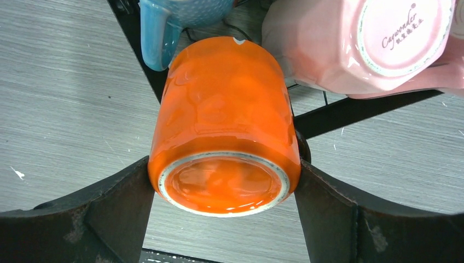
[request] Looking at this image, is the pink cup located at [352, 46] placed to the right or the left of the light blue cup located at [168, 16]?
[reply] Right
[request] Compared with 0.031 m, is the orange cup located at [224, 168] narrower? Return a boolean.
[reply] False
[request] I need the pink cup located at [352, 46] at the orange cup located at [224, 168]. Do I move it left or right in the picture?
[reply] Left
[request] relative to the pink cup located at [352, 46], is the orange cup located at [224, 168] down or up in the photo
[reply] Down
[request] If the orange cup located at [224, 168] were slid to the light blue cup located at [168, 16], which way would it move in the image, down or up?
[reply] Up
